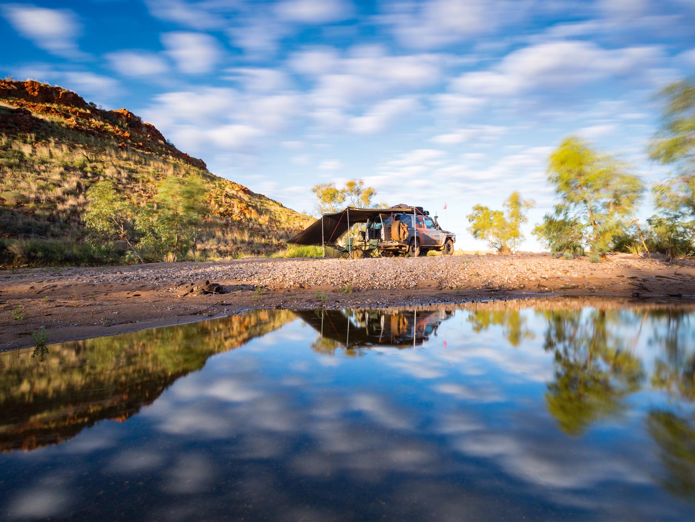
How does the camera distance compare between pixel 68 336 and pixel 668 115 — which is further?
pixel 668 115

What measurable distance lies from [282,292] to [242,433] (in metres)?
7.51

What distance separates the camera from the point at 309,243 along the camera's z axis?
22.6 meters

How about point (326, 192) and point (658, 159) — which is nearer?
point (658, 159)

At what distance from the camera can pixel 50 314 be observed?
24.0 ft

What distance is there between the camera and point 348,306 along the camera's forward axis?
897cm

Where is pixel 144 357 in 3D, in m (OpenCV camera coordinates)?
(-2.44, 1.17, 4.94)

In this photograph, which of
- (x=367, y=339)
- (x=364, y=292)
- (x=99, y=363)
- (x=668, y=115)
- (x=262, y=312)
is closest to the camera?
(x=99, y=363)

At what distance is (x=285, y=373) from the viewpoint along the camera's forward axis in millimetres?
4386

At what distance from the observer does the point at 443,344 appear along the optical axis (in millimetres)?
5524

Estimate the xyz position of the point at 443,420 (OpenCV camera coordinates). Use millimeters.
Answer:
(746, 1228, 3058)

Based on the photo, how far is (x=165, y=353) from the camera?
515 cm

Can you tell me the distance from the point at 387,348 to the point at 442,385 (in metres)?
1.56

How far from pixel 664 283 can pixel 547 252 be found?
27.8ft

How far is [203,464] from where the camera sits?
2.50 meters

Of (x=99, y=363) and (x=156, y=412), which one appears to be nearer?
(x=156, y=412)

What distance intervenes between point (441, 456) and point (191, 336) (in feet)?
15.3

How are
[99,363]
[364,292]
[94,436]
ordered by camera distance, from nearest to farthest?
[94,436], [99,363], [364,292]

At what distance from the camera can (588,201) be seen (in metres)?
14.3

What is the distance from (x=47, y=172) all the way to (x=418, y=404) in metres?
33.6

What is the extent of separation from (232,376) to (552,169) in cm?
1502

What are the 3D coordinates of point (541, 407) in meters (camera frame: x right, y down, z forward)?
(1.64, 1.23, 3.31)

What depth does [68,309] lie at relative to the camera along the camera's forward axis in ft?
25.6
